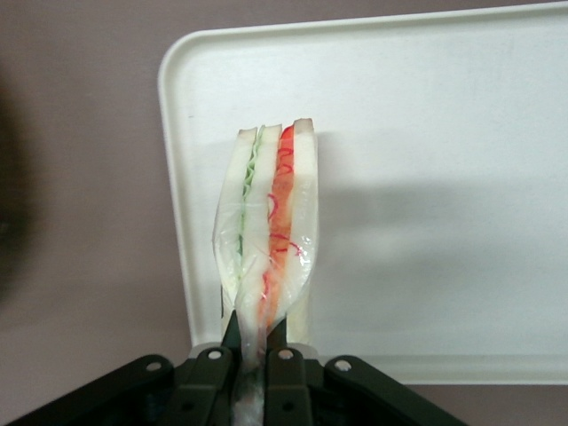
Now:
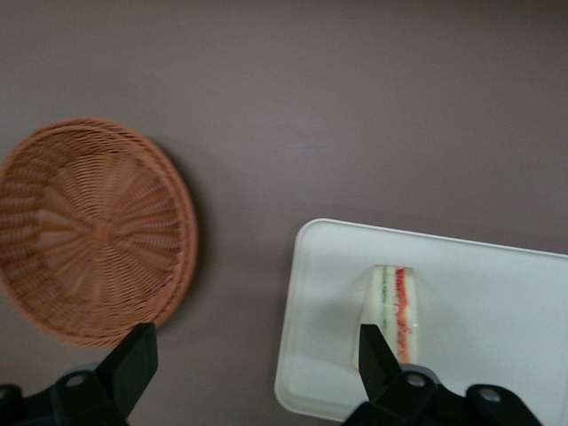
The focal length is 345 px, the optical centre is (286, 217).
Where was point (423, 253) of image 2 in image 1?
[399, 67]
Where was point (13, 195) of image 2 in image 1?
out of view
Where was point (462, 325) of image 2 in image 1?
[488, 187]
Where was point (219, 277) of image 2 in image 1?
[58, 195]
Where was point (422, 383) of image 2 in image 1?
on the gripper
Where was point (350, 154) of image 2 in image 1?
out of view
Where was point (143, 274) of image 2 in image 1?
out of view
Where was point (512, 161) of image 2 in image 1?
out of view
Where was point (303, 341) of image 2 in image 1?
hidden
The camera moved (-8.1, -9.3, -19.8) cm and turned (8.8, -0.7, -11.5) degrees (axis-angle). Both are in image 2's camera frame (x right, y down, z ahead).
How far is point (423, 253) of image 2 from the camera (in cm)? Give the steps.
In image 1: (399, 67)
Lens distortion: small
With the camera's turn undone = (399, 67) rotated by (-8.8, 0.7, 11.5) degrees = (420, 150)
Disparity in y = 150 - 253 = -103 px
Pixels from centre = 150 - 217 = -67 px
Depth = (focal length * move down - pixels from centre * move ahead) / disparity = (345 * (-9.3) - (-67) * (-19.8)) / (-103) = (-3208.5 - 1326.6) / (-103) = -4535.1 / (-103) = 44.0 cm
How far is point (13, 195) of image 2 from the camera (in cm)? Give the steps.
In image 1: out of view, so can't triangulate
Depth by eye ≈ 45.7 cm
